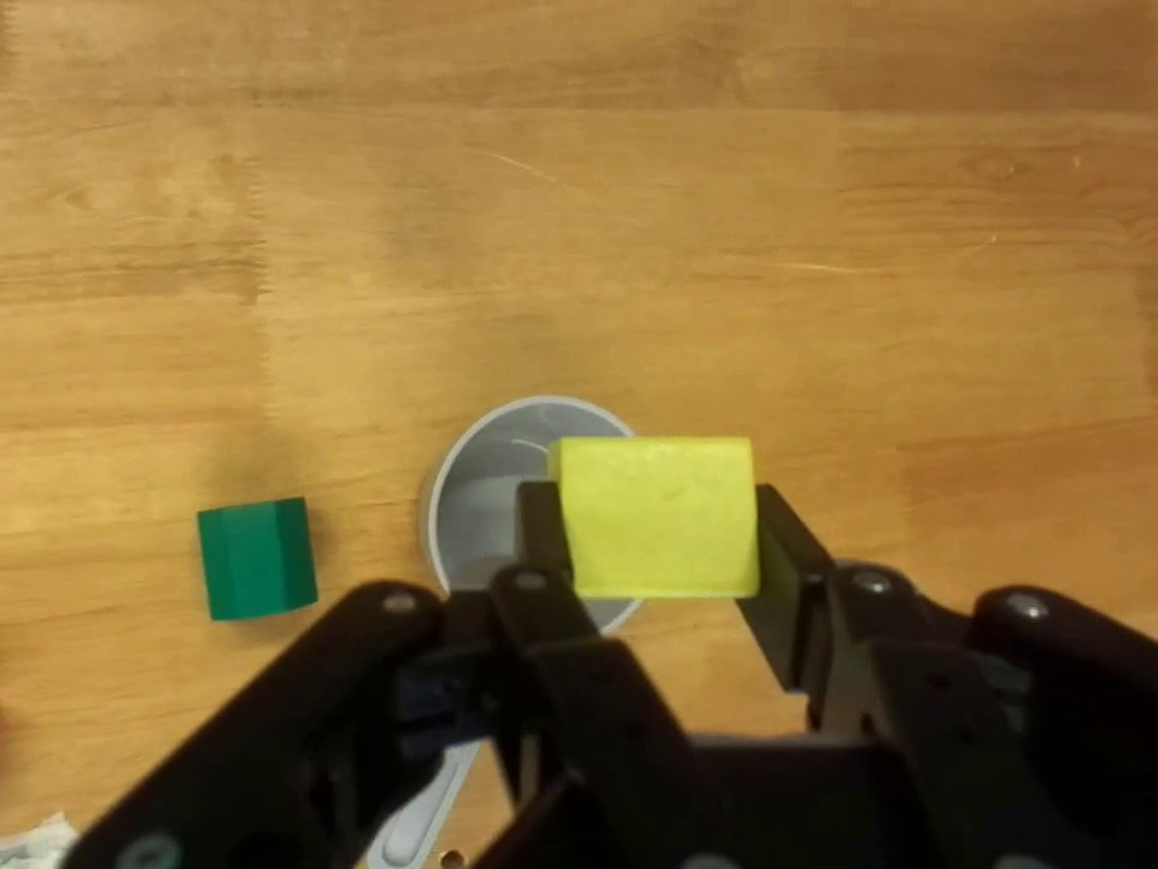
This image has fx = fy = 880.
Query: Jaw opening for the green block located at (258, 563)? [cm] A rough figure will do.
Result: 4cm wide.
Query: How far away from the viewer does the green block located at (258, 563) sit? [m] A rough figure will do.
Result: Depth: 0.30m.
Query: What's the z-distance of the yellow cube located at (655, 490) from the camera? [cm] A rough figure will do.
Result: It's about 16cm away.
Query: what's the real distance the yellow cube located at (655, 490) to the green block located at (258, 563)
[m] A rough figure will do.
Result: 0.18m or so.
